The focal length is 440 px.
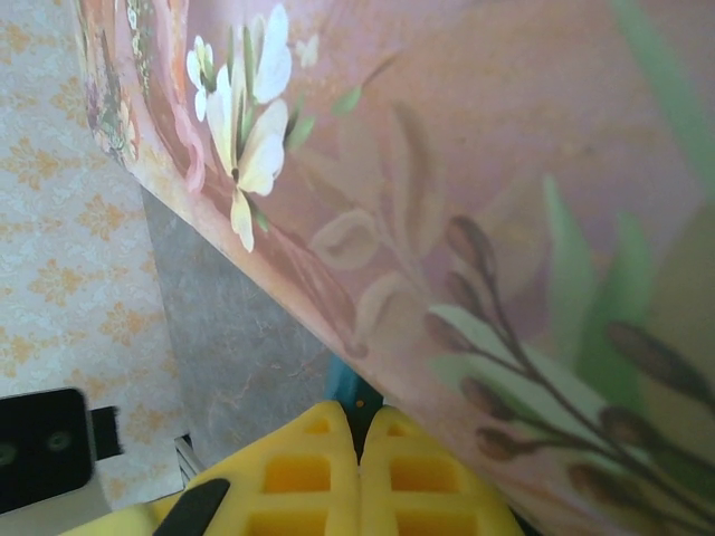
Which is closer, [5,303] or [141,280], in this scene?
[5,303]

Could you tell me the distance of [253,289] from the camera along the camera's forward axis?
28.8 cm

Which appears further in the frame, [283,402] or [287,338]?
[283,402]

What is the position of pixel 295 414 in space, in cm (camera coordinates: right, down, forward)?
(-4.2, 9.5, 27.4)

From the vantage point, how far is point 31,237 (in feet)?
1.687

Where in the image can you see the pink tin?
[503, 223]

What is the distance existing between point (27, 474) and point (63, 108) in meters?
0.510

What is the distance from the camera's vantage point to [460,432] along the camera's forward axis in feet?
0.175

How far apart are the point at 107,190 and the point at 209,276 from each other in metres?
0.307

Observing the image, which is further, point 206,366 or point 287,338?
point 206,366

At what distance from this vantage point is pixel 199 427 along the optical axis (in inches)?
19.22

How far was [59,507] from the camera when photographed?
166 millimetres

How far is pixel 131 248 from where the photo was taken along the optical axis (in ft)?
1.897

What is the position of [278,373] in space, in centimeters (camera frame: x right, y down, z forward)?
(-5.4, 7.0, 28.0)

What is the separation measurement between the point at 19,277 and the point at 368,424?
587 mm

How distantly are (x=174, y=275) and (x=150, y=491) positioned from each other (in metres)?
0.361

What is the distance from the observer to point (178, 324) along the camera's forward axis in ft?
1.549

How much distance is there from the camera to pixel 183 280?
421 millimetres
